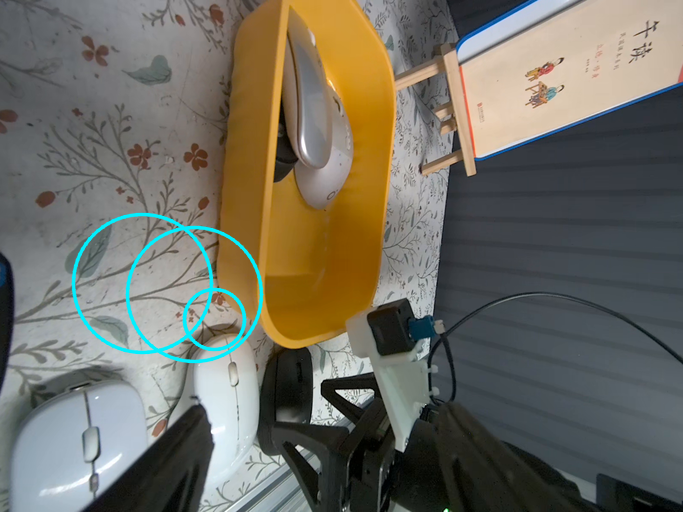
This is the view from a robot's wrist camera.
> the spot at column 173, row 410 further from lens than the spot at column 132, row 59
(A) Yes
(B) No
A
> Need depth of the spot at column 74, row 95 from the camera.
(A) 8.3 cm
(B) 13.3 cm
B
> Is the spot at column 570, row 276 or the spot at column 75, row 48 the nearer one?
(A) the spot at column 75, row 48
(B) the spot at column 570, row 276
A
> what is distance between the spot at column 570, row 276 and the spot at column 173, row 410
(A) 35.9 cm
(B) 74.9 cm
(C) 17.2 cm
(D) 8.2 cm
B
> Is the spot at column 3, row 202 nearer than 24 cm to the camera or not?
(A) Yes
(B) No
A
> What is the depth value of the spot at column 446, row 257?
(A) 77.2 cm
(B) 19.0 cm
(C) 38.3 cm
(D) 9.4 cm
A
